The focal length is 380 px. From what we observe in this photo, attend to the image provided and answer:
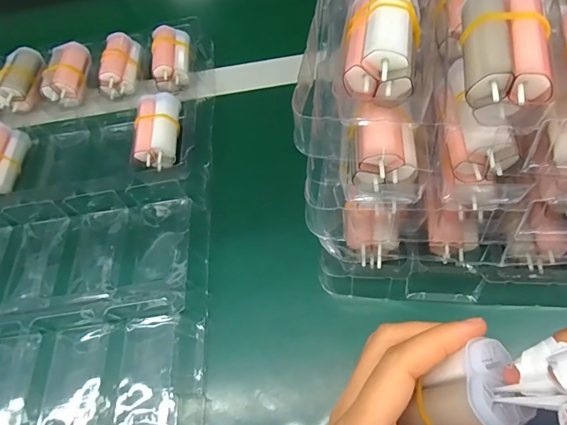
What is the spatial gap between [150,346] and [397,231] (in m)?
0.185

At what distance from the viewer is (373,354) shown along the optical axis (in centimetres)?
18.2

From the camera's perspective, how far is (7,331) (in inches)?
11.57

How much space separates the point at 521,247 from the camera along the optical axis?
0.234 meters

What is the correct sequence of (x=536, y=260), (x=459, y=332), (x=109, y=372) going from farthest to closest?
1. (x=109, y=372)
2. (x=536, y=260)
3. (x=459, y=332)

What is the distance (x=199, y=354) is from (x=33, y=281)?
15.2 centimetres

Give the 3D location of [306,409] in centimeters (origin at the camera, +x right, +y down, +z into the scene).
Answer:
(1.5, 12.2, 23.6)

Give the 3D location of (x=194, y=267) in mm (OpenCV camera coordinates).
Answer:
(-66, 41, 289)

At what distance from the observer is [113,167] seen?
36.0 centimetres

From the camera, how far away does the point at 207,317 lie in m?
0.273

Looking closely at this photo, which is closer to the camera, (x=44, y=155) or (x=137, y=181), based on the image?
(x=137, y=181)

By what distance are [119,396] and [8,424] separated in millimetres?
70

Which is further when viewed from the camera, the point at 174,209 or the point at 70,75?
the point at 70,75

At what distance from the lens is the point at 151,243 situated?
31.2 centimetres

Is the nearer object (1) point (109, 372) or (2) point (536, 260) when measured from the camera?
(2) point (536, 260)

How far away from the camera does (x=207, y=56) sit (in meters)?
0.410

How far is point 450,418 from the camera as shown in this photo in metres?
0.164

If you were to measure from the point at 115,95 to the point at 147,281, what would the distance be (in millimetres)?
200

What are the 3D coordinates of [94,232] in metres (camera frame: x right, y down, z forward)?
(-0.153, 0.017, 0.324)

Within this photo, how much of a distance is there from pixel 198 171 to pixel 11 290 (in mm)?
167

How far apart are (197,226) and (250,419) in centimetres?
14.5

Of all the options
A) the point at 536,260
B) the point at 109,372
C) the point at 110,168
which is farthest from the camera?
the point at 110,168

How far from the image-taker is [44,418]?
256mm
